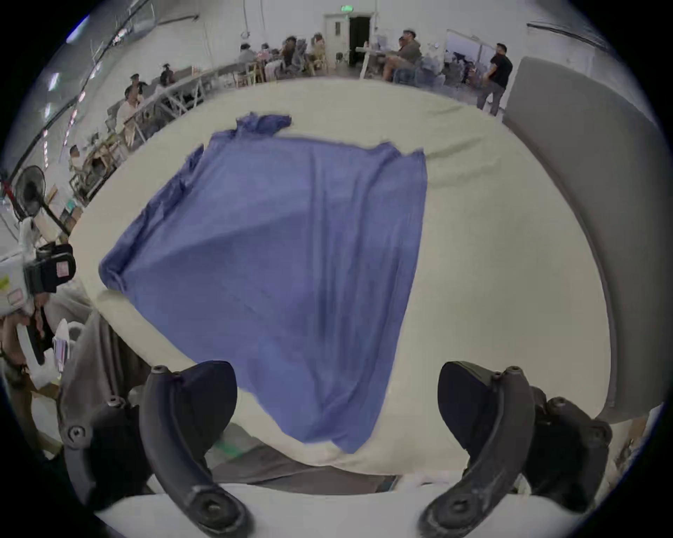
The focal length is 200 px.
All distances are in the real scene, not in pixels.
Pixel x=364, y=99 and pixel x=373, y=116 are 8.7 inches apart.
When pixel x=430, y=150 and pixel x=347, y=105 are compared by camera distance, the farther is pixel x=347, y=105.
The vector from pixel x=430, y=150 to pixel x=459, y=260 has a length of 11.0 inches.
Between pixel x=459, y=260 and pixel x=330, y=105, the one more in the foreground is pixel x=459, y=260.
